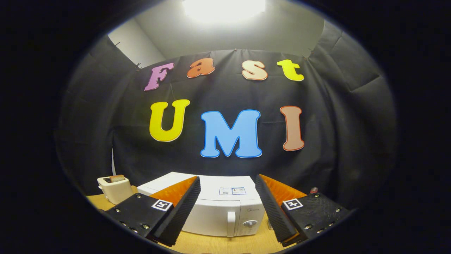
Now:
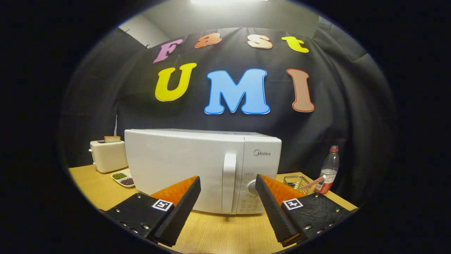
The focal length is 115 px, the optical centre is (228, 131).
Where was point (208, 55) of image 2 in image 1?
[201, 89]
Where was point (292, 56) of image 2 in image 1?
[286, 89]
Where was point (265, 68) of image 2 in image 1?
[259, 107]
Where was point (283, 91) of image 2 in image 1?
[275, 132]
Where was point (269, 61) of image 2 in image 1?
[263, 97]
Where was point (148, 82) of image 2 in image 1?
[142, 115]
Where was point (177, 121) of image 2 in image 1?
[175, 161]
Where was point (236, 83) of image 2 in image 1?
[230, 127]
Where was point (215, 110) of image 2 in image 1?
[211, 154]
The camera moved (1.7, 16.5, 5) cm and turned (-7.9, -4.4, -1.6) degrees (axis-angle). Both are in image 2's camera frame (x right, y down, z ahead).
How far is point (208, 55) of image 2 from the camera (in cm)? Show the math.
In image 1: (201, 89)
Lens distortion: too large to triangulate
Estimated depth ~ 57.7 cm
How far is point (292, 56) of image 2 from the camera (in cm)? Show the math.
In image 1: (286, 89)
Lens distortion: too large to triangulate
Estimated depth ~ 49.3 cm
